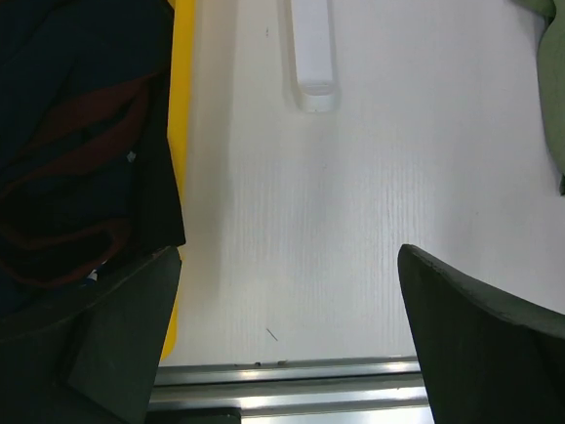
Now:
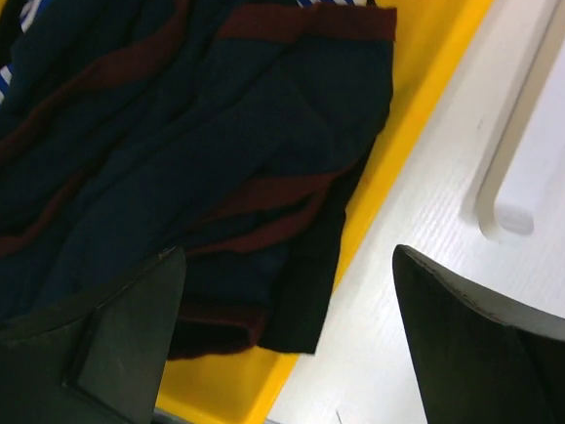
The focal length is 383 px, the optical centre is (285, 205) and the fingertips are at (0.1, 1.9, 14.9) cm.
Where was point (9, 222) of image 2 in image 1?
out of view
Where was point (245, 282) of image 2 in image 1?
[99, 200]
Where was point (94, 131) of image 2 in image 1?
out of view
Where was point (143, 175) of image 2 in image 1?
out of view
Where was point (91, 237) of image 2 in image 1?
out of view
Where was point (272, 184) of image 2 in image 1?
[84, 99]
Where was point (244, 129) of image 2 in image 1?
[37, 59]
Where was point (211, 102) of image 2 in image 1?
[5, 49]
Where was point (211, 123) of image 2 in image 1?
[8, 62]
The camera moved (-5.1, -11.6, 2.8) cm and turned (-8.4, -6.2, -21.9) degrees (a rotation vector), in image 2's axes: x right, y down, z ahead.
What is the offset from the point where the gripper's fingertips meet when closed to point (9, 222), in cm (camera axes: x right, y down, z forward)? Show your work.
Same point in image 1: out of view, so can't triangulate
Estimated depth ≈ 19.0 cm
Right of the camera ≈ -13.9 cm
Down from the camera ≈ 0.8 cm
Offset = (right, down, depth) − fingertips = (-13.9, 0.8, 19.0) − (0.1, 1.9, 14.9) = (-14.0, -1.1, 4.1) cm
Between the fingers? no
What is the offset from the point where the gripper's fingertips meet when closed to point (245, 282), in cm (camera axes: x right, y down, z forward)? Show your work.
Same point in image 1: (99, 200)
Lens distortion: small
Without the rotation = (99, 200) rotated by (8.4, 6.2, 21.9) degrees = (168, 86)
Disparity in y = 86 − 282 = -196 px
Pixels from centre = 86 − 205 = -119 px
Depth = (focal length × move down − pixels from centre × move ahead) ÷ disparity = (383 × (-11.6) − (-119) × 2.8) ÷ (-196) = (-4442.8 − (-333.2)) ÷ (-196) = -4109.6 ÷ (-196) = 21.0 cm
Right of the camera = (x − centre x) × depth ÷ focal length = (245 − 285) × 21.0 ÷ 383 = -2.2 cm
Down from the camera = (y − centre y) × depth ÷ focal length = (282 − 205) × 21.0 ÷ 383 = 4.2 cm
Offset = (right, down, depth) − fingertips = (-2.2, 4.2, 21.0) − (0.1, 1.9, 14.9) = (-2.3, 2.3, 6.1) cm
Between the fingers? no
